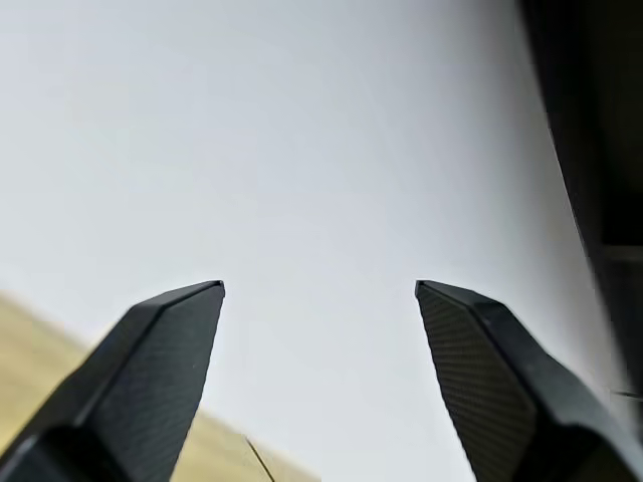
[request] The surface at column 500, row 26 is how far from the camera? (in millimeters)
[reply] 1024 mm.
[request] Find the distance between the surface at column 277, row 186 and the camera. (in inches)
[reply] 27.9 in.
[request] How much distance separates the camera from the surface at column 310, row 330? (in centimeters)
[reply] 78.5 cm.
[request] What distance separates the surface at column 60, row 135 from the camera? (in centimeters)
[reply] 51.5 cm.
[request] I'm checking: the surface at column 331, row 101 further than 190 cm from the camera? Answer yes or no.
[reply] No.
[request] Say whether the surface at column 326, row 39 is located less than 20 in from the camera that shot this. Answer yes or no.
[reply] No.
